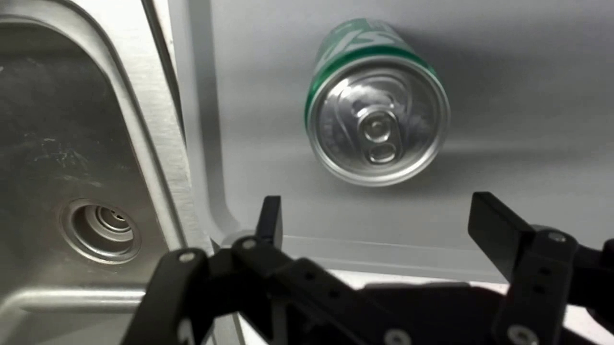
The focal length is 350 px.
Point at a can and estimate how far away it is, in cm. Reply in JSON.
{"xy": [376, 107], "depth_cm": 13.3}
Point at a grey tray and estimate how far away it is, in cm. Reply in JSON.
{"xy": [519, 53], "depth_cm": 21.8}
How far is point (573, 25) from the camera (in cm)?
20.9
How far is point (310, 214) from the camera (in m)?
0.290
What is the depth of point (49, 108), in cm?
39.9
